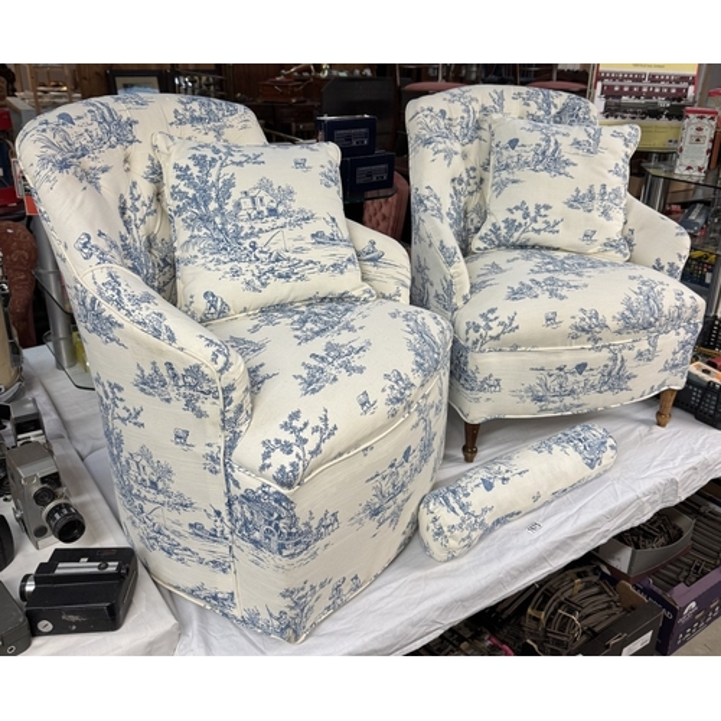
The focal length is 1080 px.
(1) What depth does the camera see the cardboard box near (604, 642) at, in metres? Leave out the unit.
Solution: 1.88
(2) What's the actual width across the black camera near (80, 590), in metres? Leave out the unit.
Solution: 0.18
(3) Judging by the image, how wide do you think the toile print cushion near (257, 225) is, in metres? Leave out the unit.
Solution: 0.45
